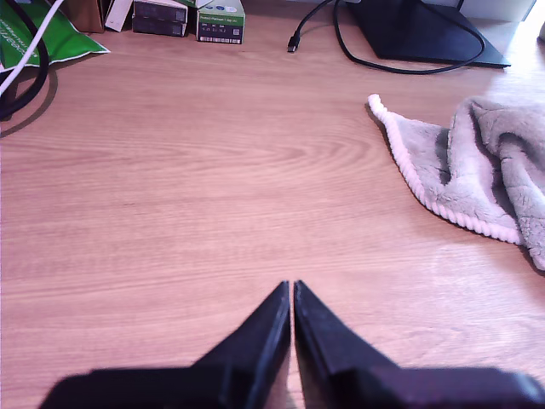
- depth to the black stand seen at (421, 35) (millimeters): 500
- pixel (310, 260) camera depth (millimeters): 243
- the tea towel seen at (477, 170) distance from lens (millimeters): 301
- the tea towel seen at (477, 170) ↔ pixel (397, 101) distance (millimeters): 128
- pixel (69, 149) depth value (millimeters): 273
